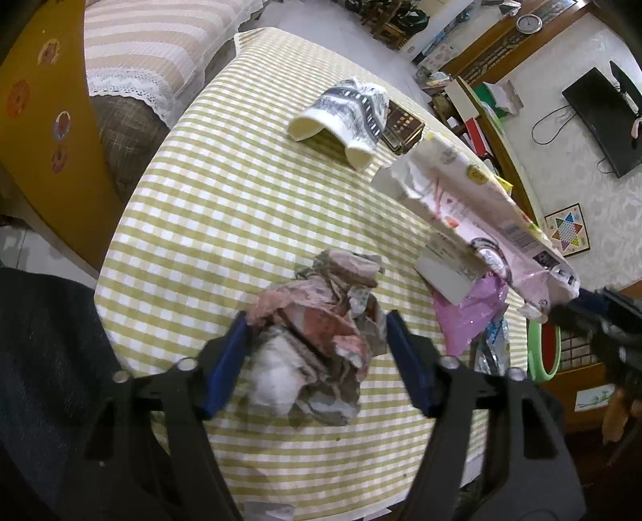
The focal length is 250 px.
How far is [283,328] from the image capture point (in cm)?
9.4

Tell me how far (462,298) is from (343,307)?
11.9 centimetres

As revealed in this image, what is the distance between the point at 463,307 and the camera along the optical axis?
177mm

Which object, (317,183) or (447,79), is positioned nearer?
(317,183)

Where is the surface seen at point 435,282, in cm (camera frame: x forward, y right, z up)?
(18.2, 9.3, -2.5)

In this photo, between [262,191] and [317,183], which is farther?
[317,183]

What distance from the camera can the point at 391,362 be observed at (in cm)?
15.7

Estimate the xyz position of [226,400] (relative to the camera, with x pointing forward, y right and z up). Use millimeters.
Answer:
(69, -33, -52)

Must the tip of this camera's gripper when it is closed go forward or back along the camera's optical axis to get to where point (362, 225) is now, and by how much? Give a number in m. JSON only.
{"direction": "forward", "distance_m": 0.053}

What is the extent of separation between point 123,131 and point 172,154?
0.16 meters

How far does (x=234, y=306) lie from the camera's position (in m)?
0.12

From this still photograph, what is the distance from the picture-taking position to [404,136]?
0.24 metres

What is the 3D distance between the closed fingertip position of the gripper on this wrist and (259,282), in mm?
38

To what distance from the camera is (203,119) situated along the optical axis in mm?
148

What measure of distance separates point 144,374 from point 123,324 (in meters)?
0.03

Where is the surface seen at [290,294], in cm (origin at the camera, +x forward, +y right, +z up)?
(10.0, -1.2, -1.8)

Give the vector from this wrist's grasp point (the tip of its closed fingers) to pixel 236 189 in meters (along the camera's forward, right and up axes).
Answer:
(0.014, -0.052, 0.074)

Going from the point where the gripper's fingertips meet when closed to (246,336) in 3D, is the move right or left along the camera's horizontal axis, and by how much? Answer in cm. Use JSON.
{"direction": "left", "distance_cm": 3.1}

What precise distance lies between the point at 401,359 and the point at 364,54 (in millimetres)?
2306

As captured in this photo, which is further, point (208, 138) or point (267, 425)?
point (208, 138)

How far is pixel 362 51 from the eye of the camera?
1590 millimetres

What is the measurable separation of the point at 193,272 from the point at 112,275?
4.7 centimetres

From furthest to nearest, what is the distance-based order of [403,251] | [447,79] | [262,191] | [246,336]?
1. [447,79]
2. [403,251]
3. [262,191]
4. [246,336]

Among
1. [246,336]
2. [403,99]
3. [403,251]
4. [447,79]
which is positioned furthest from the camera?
[447,79]

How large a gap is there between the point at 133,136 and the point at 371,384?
34.5 cm

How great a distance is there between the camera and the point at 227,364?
0.08 m

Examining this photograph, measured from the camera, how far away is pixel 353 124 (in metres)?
0.16
